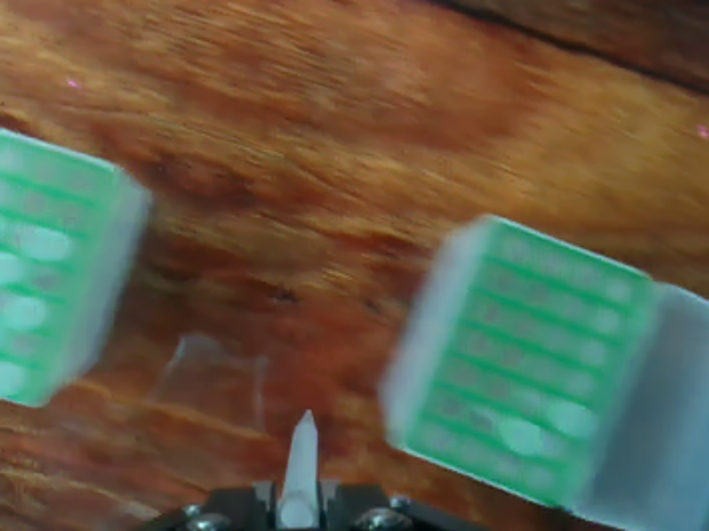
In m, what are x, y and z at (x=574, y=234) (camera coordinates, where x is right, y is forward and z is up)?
(0.138, 0.574, 0.020)

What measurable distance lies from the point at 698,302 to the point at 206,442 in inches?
12.52

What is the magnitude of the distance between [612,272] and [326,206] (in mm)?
192

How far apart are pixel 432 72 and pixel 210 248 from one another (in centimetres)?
17.8

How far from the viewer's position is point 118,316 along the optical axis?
0.557 meters

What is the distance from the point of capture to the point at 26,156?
423mm

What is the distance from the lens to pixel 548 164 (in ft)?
1.878

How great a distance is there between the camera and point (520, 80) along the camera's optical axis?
571 mm

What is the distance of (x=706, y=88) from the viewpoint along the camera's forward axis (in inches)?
22.77

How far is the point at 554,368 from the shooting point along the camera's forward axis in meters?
0.437

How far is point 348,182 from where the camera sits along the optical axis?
565 millimetres

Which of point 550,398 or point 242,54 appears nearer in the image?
point 550,398

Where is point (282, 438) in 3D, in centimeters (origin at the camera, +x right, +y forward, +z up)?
(-4.5, 56.4, -10.8)

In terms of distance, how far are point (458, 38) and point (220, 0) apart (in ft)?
0.494

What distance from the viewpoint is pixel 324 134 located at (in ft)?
1.848

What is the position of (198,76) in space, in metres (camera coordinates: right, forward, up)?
(-0.097, 0.558, 0.118)

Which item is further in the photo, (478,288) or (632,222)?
(632,222)

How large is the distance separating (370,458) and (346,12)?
0.279 meters

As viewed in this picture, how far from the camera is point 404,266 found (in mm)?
567

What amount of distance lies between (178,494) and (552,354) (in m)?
0.258

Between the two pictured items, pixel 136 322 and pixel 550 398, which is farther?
pixel 136 322
